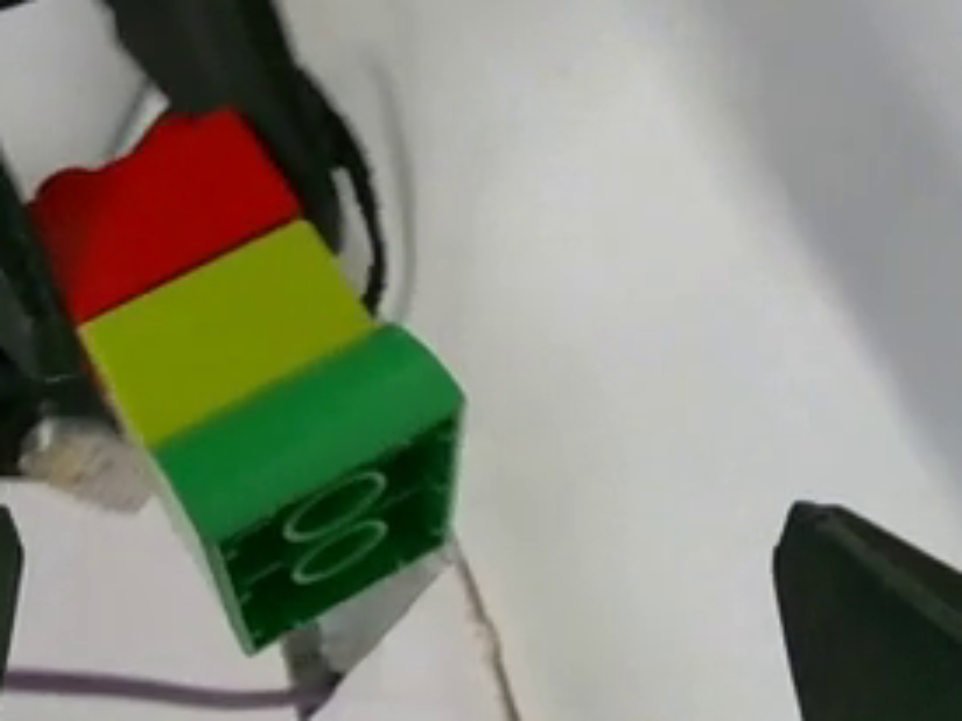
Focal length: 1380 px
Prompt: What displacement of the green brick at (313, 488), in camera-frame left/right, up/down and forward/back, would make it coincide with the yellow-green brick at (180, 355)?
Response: 17 mm left, 14 mm up, 18 mm forward.

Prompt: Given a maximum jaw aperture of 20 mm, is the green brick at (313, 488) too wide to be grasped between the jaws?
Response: Yes.

